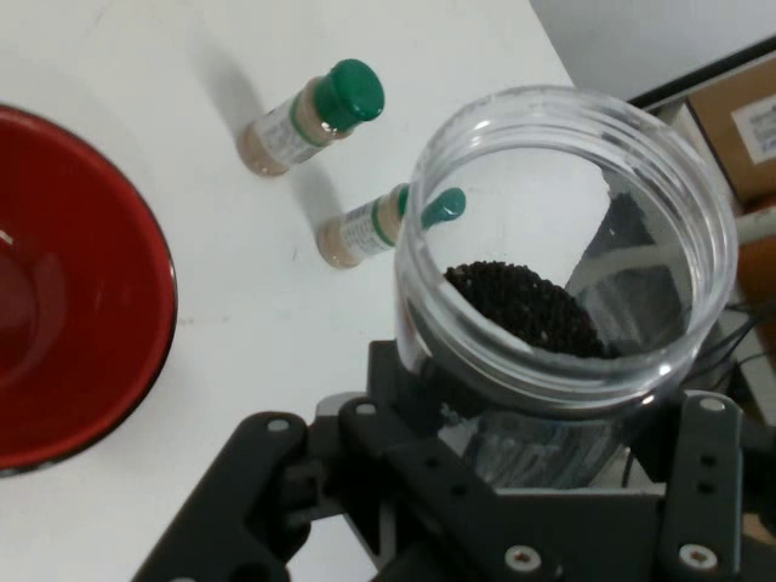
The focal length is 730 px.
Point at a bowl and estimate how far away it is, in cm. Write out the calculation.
Position in the image: (87, 273)
Endpoints: (88, 146), (88, 446)
Span in the image = 446 - 146 = 300 px
Real span ≈ 13.3 cm
Depth = focal length * real span / span in the image = 730 * 13.3 / 300 = 32.4 cm
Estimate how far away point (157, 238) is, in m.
0.345
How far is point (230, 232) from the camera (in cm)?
44.7
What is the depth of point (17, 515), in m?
0.333
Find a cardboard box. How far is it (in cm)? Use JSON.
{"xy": [734, 109], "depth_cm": 119.7}
